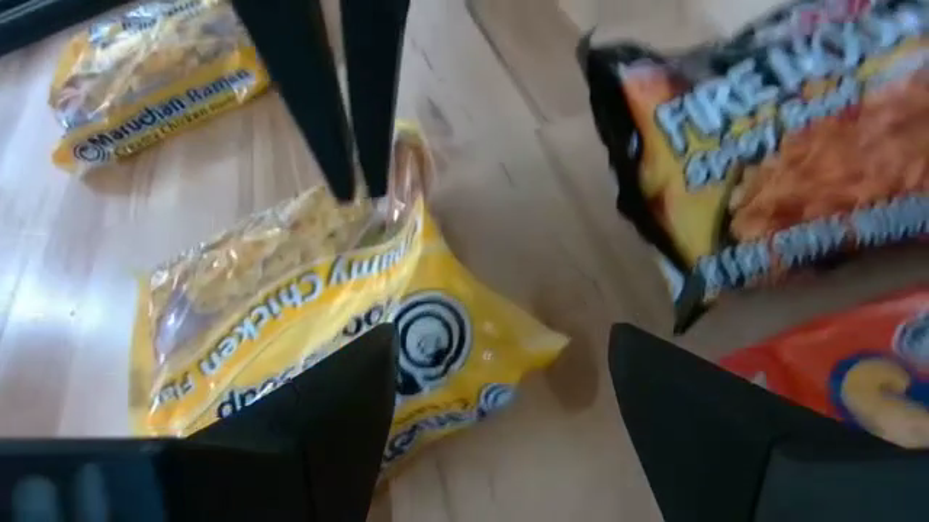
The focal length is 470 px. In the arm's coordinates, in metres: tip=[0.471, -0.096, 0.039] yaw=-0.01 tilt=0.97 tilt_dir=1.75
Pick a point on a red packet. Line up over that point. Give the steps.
Red packet: at (846, 363)
Spot straight below the gripper: (519, 365)
Error right in the image ~ 0.073 m
Error up in the image ~ -0.005 m
Image right, in the arm's axes = (cos(yaw), sin(yaw)) = (cos(-0.01), sin(-0.01)) = (1.000, -0.010)
Image up, in the arm's axes = (-sin(yaw), cos(yaw)) = (0.010, 1.000)
Move = error right * image right + error up * image up = 0.073 * (1.000, -0.010) + (-0.005) * (0.010, 1.000) = (0.073, -0.006) m
New position = tip + move = (0.471, -0.096) + (0.073, -0.006) = (0.544, -0.102) m
Length of the move = sqrt(0.073**2 + (-0.006)**2) = 0.073 m
Lined up before the move (within 0.02 m)? 0.073 >= 0.02, so no
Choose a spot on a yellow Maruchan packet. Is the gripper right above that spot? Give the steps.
Yellow Maruchan packet: at (160, 67)
Spot straight below the gripper: (519, 365)
Error right in the image ~ -0.183 m
Error up in the image ~ 0.183 m
Image right, in the arm's axes = (cos(yaw), sin(yaw)) = (cos(-0.01), sin(-0.01)) = (1.000, -0.010)
Image up, in the arm's axes = (-sin(yaw), cos(yaw)) = (0.010, 1.000)
Move = error right * image right + error up * image up = -0.183 * (1.000, -0.010) + 0.183 * (0.010, 1.000) = (-0.181, 0.185) m
New position = tip + move = (0.471, -0.096) + (-0.181, 0.185) = (0.290, 0.089) m
Length of the move = sqrt((-0.181)**2 + 0.185**2) = 0.259 m
Lined up (within 0.02 m)? 0.259 >= 0.02, so no
